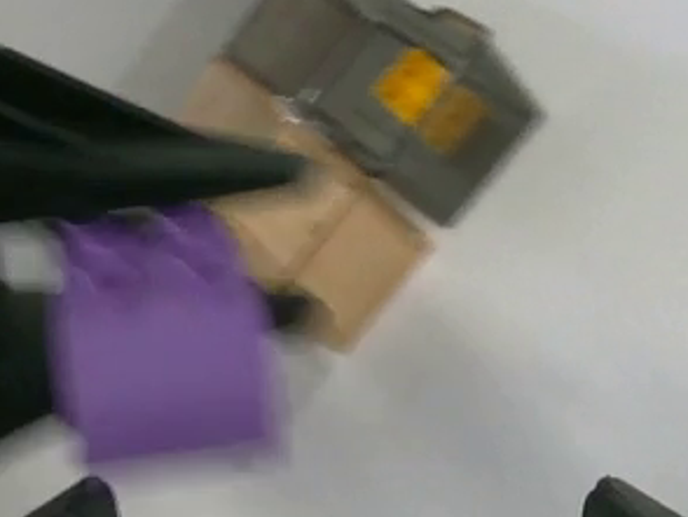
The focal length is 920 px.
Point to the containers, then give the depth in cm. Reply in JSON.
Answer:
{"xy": [352, 118], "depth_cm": 52.6}

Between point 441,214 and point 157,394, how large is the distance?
0.317 meters

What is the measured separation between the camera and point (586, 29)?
0.454 metres

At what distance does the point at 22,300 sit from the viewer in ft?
0.663

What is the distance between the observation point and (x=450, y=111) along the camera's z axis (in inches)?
16.38

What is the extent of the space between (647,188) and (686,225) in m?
0.027

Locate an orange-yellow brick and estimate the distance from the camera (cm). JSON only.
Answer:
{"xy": [410, 80], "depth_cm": 47.7}

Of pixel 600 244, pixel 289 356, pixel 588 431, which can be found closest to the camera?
pixel 588 431

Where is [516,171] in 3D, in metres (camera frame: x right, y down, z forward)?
(0.082, -0.041, 0.444)

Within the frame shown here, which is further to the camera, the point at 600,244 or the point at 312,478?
the point at 312,478

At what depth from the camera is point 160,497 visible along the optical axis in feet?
1.632

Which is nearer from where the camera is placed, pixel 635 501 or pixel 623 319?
pixel 635 501

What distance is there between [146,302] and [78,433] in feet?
0.078

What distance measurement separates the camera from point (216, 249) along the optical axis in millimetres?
161

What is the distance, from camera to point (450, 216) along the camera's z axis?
0.448 metres

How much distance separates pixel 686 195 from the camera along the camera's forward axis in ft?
1.260

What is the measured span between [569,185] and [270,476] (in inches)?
7.97

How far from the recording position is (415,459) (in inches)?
16.10

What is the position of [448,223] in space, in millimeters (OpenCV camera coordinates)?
(51, -16, 451)
